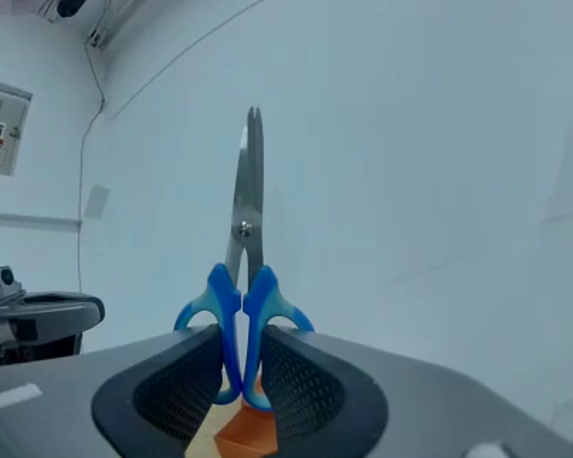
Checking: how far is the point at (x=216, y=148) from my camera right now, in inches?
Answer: 27.2
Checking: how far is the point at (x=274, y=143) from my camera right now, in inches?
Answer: 24.6
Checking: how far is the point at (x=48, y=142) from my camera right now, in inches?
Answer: 26.9
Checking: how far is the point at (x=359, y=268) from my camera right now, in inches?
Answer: 21.1
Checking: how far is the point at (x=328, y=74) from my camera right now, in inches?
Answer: 22.8
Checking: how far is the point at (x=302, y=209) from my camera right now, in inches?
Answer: 23.2
